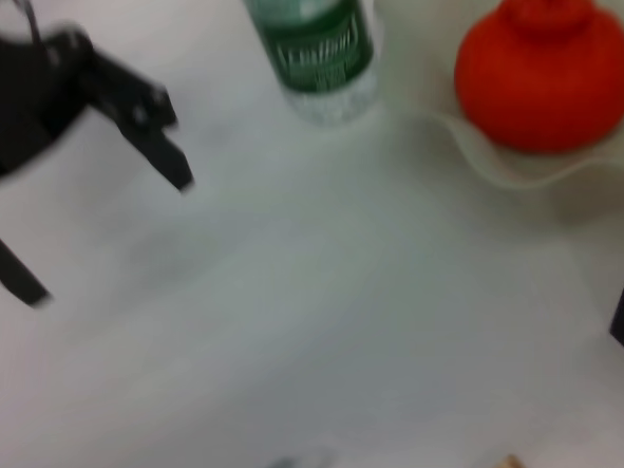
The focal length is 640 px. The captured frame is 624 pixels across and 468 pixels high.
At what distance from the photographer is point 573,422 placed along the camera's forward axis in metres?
0.26

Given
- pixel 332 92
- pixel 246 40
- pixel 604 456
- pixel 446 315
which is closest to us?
pixel 604 456

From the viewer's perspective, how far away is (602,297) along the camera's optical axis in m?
0.28

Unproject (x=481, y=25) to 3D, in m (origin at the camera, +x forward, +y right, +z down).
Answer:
(0.303, 0.080, -0.098)

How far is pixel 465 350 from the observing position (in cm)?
28.4

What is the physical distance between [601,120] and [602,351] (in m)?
0.10

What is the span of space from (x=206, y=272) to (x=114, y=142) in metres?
0.12

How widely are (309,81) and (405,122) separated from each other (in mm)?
58

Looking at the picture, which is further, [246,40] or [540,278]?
[246,40]

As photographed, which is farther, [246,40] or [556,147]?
[246,40]

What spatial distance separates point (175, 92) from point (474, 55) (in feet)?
0.65

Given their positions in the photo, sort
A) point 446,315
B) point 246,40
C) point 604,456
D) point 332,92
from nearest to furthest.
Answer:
1. point 604,456
2. point 446,315
3. point 332,92
4. point 246,40

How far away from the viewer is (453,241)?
0.31 metres

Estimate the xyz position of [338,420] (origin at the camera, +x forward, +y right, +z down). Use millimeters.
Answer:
(281, 12, 82)

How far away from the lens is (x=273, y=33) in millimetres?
327

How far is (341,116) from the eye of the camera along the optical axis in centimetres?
36.8

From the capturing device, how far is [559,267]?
294 mm

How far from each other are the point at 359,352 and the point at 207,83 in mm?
209

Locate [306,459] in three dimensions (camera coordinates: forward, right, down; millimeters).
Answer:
(275, -2, 97)

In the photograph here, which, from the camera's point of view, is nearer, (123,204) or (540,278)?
(540,278)

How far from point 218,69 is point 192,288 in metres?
0.16

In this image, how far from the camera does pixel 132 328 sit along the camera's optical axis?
12.99 inches

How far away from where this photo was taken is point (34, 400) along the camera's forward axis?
321mm
